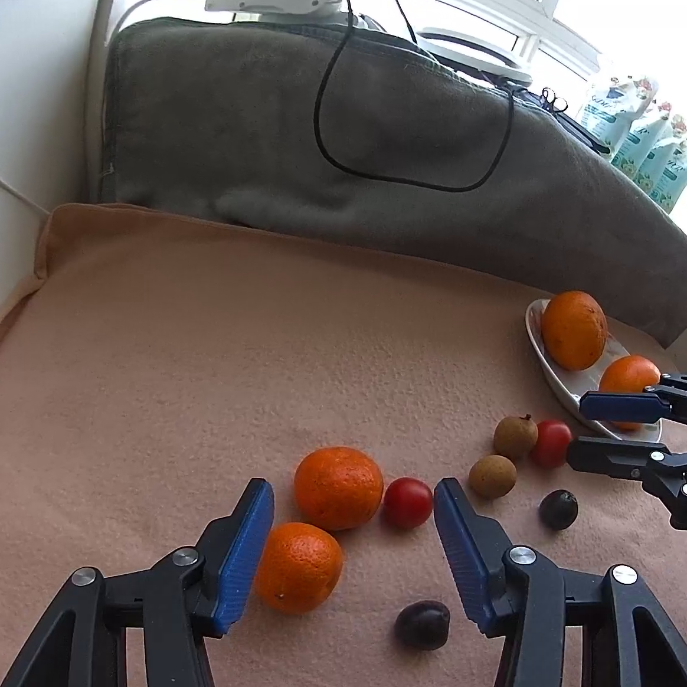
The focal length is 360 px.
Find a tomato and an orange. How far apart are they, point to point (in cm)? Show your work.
Tomato: pixel (408, 499), depth ~ 16.6 cm
Orange: pixel (339, 486), depth ~ 14.9 cm
Difference across the image ~ 3.4 cm
Depth difference = 16.6 - 14.9 = 1.7 cm
Straight-line distance = sqrt(difference across the image**2 + depth difference**2) = sqrt(3.4**2 + 1.7**2) = 3.8 cm
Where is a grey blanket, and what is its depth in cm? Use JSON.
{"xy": [208, 107], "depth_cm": 20.2}
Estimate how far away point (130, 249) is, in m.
0.237
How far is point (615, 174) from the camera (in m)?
0.251
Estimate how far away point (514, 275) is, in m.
0.340
